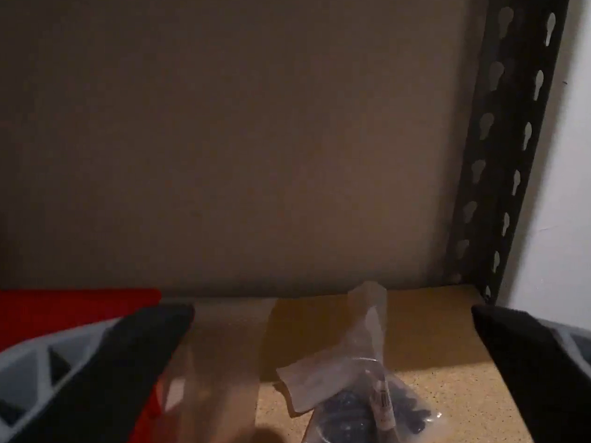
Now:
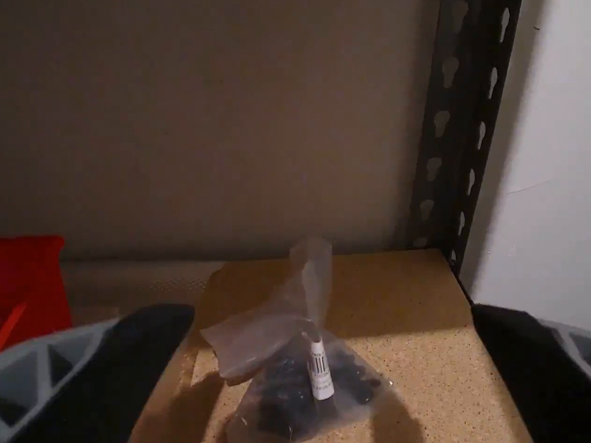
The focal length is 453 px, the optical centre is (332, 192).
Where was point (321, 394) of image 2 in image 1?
[384, 426]
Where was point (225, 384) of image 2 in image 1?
[293, 417]
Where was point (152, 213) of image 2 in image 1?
[208, 253]
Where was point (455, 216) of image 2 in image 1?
[490, 255]
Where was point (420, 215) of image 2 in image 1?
[457, 253]
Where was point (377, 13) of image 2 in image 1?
[421, 73]
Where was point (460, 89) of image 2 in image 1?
[496, 140]
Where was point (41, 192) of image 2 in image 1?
[105, 234]
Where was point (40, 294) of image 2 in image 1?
hidden
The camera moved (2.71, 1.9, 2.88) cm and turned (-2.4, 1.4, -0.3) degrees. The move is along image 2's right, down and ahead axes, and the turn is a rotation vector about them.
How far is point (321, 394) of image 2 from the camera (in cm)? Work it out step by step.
Same point in image 1: (384, 426)
Lens distortion: too large to triangulate
Estimated depth ~ 21.3 cm
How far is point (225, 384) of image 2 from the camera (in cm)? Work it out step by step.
Same point in image 1: (293, 417)
Lens distortion: too large to triangulate
Estimated depth ~ 26.5 cm
